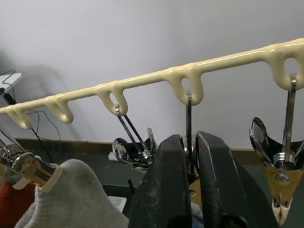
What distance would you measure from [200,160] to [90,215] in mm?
171

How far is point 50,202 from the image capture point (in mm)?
196

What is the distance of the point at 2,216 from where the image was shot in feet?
0.707

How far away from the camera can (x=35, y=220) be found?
0.191m

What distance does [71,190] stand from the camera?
20.9 centimetres

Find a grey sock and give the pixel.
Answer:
(71, 215)

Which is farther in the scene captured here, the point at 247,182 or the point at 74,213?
the point at 74,213

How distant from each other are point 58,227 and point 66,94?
120mm

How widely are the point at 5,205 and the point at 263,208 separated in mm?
227

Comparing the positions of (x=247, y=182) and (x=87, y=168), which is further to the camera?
(x=87, y=168)

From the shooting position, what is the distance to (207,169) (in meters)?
0.075

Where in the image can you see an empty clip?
[286, 165]

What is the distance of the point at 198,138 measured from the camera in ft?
0.319

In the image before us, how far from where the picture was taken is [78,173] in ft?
0.705

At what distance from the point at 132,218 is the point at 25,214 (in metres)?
0.182

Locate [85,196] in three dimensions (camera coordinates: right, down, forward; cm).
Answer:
(-5.9, 7.3, 22.0)

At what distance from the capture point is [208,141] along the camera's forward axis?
3.47 inches

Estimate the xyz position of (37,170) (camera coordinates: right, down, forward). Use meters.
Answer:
(-0.086, 0.043, 0.187)
